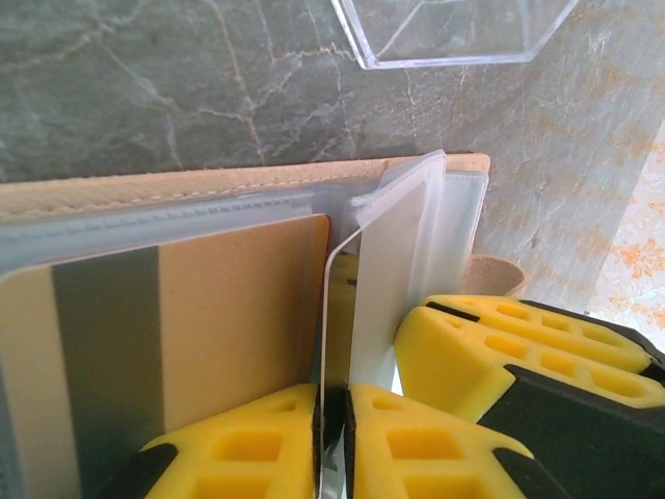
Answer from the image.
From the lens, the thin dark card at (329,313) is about 8 cm away.
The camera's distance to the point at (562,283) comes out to 35 cm.
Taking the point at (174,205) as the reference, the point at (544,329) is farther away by 5 cm.
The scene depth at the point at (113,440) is 6 cm.
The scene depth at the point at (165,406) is 7 cm.
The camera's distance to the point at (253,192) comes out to 7 cm.
